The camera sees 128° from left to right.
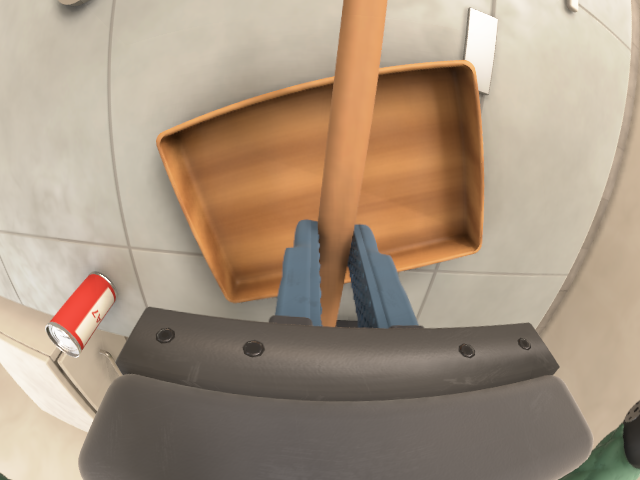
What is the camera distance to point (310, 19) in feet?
0.513

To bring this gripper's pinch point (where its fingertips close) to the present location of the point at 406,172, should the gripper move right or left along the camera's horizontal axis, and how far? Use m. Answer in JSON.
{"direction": "right", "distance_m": 0.059}

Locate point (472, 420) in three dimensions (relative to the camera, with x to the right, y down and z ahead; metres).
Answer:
(0.030, 0.035, 0.043)

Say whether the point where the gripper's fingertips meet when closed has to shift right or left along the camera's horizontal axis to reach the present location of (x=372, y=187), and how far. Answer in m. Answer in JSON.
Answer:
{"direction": "right", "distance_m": 0.033}

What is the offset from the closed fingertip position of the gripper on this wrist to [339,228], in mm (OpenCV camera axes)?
(2, -5, -20)

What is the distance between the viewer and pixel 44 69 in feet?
0.473

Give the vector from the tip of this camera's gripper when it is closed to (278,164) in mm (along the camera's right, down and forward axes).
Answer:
(-37, -54, 50)

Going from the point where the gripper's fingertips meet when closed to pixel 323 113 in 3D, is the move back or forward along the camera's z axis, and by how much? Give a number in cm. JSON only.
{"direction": "forward", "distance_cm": 3.2}

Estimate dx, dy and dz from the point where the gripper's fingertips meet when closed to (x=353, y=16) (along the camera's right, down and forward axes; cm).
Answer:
(0.6, -8.6, -6.5)

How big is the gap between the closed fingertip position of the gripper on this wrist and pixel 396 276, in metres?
0.051

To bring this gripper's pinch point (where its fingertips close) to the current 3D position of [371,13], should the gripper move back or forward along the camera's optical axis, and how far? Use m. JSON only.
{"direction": "back", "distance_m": 0.067}

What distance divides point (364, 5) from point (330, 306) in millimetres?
147

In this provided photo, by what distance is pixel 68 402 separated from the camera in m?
0.506

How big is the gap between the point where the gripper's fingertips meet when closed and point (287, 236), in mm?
86

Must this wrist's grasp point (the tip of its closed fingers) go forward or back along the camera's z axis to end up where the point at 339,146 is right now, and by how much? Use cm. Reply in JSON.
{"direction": "back", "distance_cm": 3.8}

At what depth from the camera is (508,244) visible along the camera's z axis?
0.816 ft

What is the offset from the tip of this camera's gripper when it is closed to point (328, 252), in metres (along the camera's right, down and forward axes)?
(-0.002, 0.007, -0.013)

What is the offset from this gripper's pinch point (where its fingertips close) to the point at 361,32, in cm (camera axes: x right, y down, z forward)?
(0.9, -7.9, -6.2)
